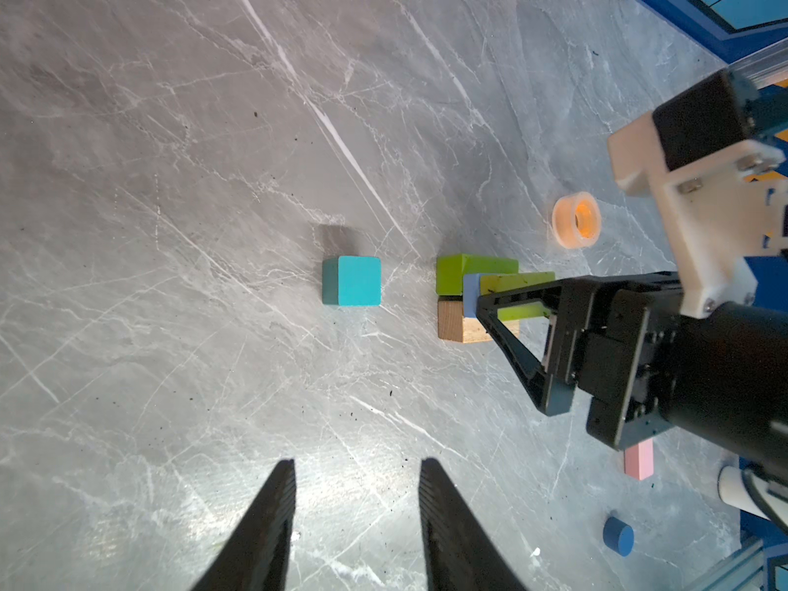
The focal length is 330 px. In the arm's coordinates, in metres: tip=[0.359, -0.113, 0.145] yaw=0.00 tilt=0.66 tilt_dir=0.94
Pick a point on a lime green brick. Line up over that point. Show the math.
Lime green brick: pixel (457, 265)
Spot straight below the gripper: (268, 385)
Gap right in the picture: about 0.134 m
Gap up in the picture: about 0.077 m
Picture right, in the arm's axes = (cos(yaw), sin(yaw)) = (cos(0.00), sin(0.00)) = (1.000, 0.000)
Picture up, in the arm's axes = (-sin(yaw), cos(yaw)) = (0.000, 1.000)
Move = gap right * picture right + gap up * picture up = 0.134 * (1.000, 0.000) + 0.077 * (0.000, 1.000) = (0.134, 0.077) m
New position = tip + move = (0.359, -0.113) + (0.134, 0.077) = (0.493, -0.036) m
Length of the move = sqrt(0.134^2 + 0.077^2) = 0.155 m
Lined up before the move (within 0.02 m)? 0.155 >= 0.02, so no
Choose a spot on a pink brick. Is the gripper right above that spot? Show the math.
Pink brick: pixel (638, 462)
Spot straight below the gripper: (268, 385)
Gap right in the picture: about 0.407 m
Gap up in the picture: about -0.115 m
Picture right, in the arm's axes = (cos(yaw), sin(yaw)) = (cos(0.00), sin(0.00)) = (1.000, 0.000)
Picture up, in the arm's axes = (-sin(yaw), cos(yaw)) = (0.000, 1.000)
Move = gap right * picture right + gap up * picture up = 0.407 * (1.000, 0.000) + (-0.115) * (0.000, 1.000) = (0.407, -0.115) m
New position = tip + move = (0.359, -0.113) + (0.407, -0.115) = (0.766, -0.228) m
Length of the move = sqrt(0.407^2 + (-0.115)^2) = 0.423 m
Lined up (within 0.02 m)? 0.423 >= 0.02, so no
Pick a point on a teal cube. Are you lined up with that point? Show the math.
Teal cube: pixel (348, 274)
Spot straight below the gripper: (268, 385)
Gap right in the picture: about 0.042 m
Gap up in the picture: about 0.066 m
Picture right, in the arm's axes = (cos(yaw), sin(yaw)) = (cos(0.00), sin(0.00)) = (1.000, 0.000)
Picture up, in the arm's axes = (-sin(yaw), cos(yaw)) = (0.000, 1.000)
Move = gap right * picture right + gap up * picture up = 0.042 * (1.000, 0.000) + 0.066 * (0.000, 1.000) = (0.042, 0.066) m
New position = tip + move = (0.359, -0.113) + (0.042, 0.066) = (0.401, -0.047) m
Length of the move = sqrt(0.042^2 + 0.066^2) = 0.078 m
Lined up (within 0.02 m)? 0.078 >= 0.02, so no
